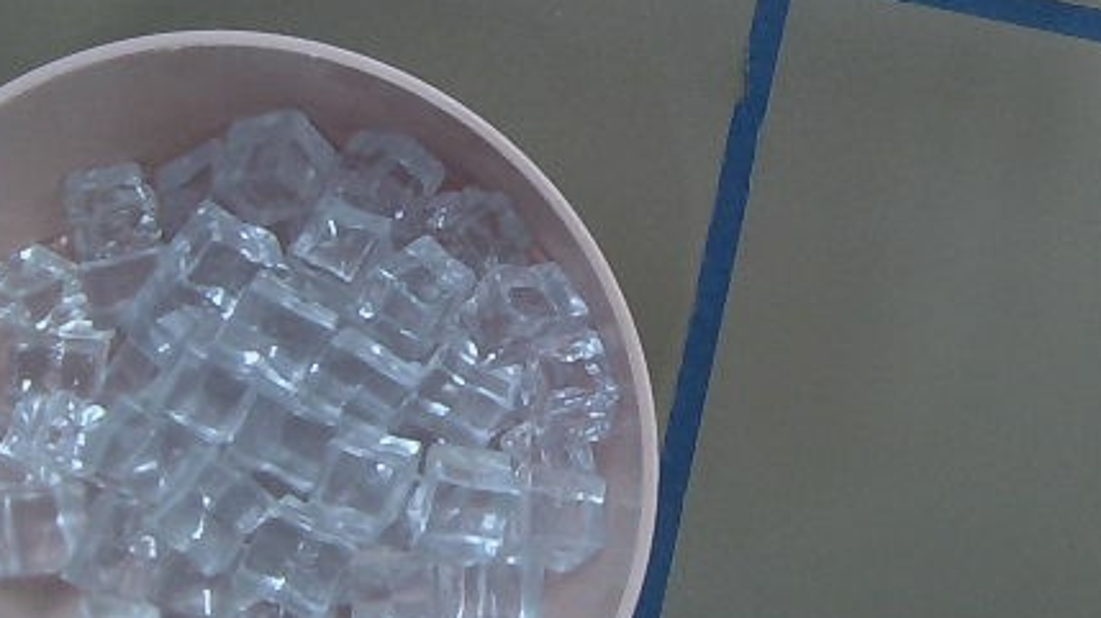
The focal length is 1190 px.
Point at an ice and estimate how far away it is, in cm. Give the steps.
Pixel: (111, 208)
Endpoints: (68, 220), (156, 200)
Size in the image = sqrt((156 - 68)^2 + (220 - 200)^2) = 90 px
Actual size: about 2.4 cm
Distance = focal length * actual size / size in the image = 1190 * 2.4 / 90 = 31.7 cm
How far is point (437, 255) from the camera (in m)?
0.318
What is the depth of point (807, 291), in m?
0.371
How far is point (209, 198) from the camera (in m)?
0.322
